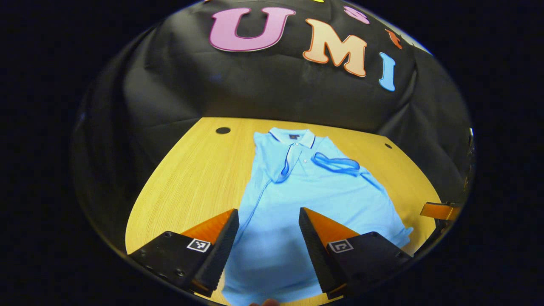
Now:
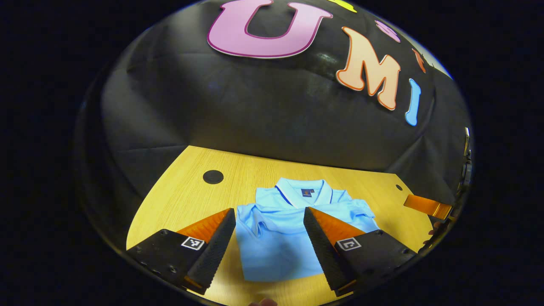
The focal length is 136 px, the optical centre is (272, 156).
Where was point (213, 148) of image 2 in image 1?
[222, 117]
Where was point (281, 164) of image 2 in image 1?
[275, 122]
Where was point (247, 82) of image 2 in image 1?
[242, 67]
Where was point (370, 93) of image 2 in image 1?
[336, 64]
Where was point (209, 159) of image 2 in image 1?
[219, 123]
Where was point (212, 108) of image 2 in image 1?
[219, 87]
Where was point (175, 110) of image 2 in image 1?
[192, 92]
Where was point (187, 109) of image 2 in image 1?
[201, 90]
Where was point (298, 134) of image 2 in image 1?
[284, 100]
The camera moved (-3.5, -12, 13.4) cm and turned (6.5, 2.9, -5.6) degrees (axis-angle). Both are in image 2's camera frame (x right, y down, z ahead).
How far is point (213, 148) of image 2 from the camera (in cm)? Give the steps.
In image 1: (222, 117)
Lens distortion: too large to triangulate
Depth by eye ~ 40.1 cm
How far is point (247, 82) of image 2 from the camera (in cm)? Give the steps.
In image 1: (242, 67)
Lens distortion: too large to triangulate
Depth by eye ~ 29.2 cm
